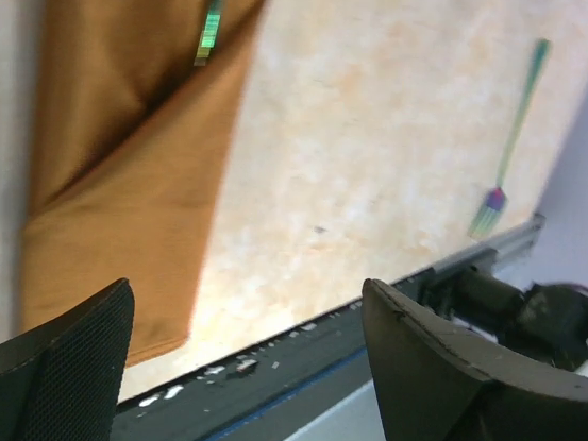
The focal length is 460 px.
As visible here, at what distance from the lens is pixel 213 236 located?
0.795ft

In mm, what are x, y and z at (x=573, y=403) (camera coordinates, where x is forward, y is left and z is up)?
(56, -32, -21)

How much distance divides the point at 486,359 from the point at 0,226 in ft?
0.527

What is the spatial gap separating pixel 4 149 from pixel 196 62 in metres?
0.078

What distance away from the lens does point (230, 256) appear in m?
0.259

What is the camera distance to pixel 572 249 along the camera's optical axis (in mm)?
777

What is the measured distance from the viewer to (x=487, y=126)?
0.462m

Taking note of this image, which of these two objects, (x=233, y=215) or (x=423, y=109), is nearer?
(x=233, y=215)

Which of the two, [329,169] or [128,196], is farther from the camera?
[329,169]

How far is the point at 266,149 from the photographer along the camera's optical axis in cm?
24.7

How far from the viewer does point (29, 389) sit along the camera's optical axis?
0.238 ft

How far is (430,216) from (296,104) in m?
0.241

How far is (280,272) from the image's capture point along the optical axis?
302mm

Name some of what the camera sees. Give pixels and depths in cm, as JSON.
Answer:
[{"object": "case", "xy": [119, 180], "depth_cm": 16.6}, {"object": "shiny handle", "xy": [210, 29], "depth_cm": 18.0}]

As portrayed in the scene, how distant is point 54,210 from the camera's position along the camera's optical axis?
0.152m

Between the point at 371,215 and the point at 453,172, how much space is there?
0.422ft

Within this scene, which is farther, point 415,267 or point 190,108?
point 415,267

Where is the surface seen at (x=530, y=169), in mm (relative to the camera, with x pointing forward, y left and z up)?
(631, -305, 66)
